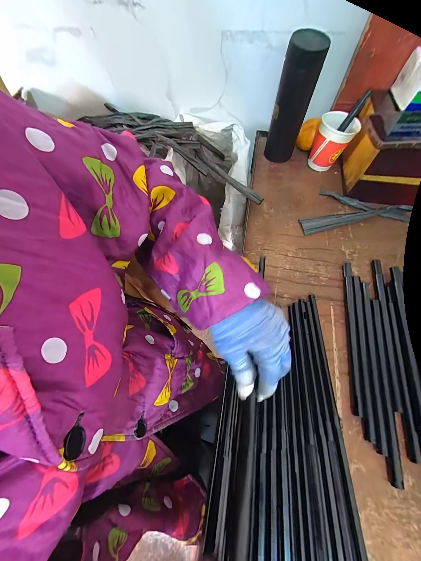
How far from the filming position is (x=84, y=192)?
0.18 meters

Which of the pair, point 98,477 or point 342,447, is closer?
point 98,477

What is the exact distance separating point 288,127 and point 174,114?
289 mm

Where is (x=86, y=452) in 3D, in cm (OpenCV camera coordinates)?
(-9.6, 13.3, 15.5)

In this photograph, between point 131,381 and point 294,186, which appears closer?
point 131,381

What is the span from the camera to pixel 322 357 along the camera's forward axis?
0.29 metres

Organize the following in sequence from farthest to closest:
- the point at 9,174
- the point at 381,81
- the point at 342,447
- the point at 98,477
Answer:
1. the point at 381,81
2. the point at 342,447
3. the point at 98,477
4. the point at 9,174

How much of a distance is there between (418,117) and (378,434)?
506 millimetres

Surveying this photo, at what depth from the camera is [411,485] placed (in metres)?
0.23

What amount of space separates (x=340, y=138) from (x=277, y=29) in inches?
8.50

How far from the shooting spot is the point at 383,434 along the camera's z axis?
251 millimetres

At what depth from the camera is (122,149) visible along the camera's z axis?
0.718 feet

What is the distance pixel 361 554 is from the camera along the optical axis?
0.691 ft

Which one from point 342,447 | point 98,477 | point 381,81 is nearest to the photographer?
point 98,477

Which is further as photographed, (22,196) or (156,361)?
(156,361)

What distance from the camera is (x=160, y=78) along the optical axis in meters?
0.44

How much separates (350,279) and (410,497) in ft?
0.90

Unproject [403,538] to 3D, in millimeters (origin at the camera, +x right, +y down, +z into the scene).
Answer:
(209, 281, 217)

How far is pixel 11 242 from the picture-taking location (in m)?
0.12

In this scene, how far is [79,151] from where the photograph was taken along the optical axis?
0.17 metres

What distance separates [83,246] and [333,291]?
35.9cm

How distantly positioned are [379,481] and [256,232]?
38.1 centimetres

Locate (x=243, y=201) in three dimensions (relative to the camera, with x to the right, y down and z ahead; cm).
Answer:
(7.6, -18.3, 46.3)
